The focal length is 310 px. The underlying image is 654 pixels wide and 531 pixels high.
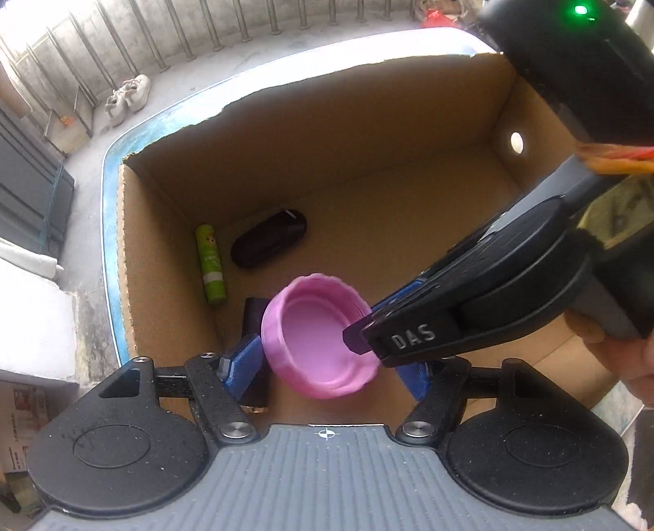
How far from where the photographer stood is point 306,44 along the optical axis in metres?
1.058

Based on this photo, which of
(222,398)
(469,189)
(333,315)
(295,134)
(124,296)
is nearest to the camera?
(222,398)

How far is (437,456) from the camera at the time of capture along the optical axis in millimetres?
52

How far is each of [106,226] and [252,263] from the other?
171 mm

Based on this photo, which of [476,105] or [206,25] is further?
[206,25]

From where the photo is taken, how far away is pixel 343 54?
288mm

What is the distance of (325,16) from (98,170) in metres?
1.220

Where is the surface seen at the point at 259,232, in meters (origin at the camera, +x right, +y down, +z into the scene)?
(-0.045, -0.024, 0.199)

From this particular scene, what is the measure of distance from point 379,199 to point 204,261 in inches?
5.08

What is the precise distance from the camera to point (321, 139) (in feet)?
0.601

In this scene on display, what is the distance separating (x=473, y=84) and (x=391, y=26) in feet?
4.562

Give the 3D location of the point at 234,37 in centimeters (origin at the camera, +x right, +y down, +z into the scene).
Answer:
(-44.4, -109.3, 110.1)

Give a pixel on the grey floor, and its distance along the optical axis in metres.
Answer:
(184, 88), 1.003 metres

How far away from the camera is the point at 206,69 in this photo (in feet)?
3.428

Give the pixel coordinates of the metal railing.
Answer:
(122, 41)

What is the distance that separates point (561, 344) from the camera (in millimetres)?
165

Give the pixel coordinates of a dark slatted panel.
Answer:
[29,196]

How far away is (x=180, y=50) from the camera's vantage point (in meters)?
1.068

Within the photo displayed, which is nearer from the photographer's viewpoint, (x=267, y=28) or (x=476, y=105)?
(x=476, y=105)

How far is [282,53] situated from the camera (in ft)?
3.401
